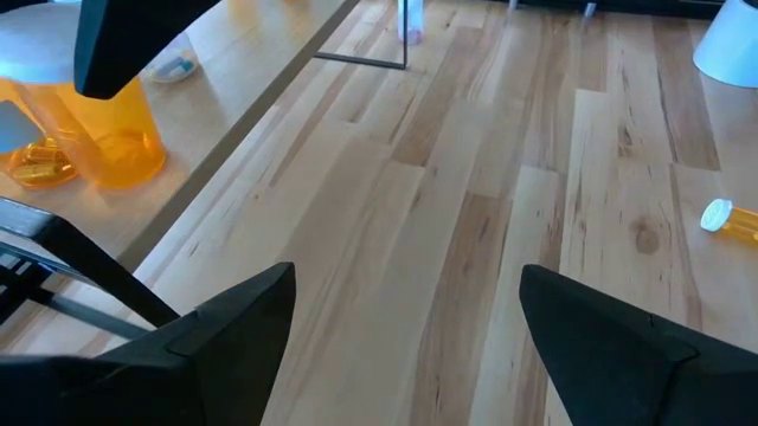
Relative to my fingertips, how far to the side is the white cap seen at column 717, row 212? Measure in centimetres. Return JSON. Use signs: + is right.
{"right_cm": 26.4}
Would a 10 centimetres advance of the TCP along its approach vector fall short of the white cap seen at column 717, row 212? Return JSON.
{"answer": true}
